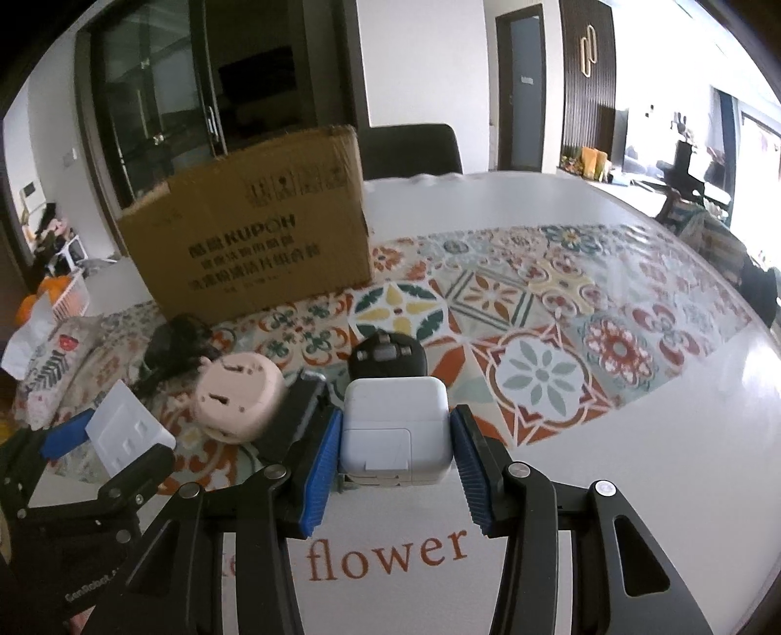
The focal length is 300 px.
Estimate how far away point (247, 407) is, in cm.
16.8
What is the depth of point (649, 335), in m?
0.222
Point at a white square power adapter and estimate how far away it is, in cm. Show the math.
Location: (397, 419)
Opposite edges: (342, 433), (449, 429)
Size in pixels = sqrt((449 - 342)^2 + (433 - 429)^2) = 107 px
True size: about 4.0 cm
Depth = focal length * true size / size in pixels = 300 * 4.0 / 107 = 11.2 cm
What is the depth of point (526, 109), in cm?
250.7
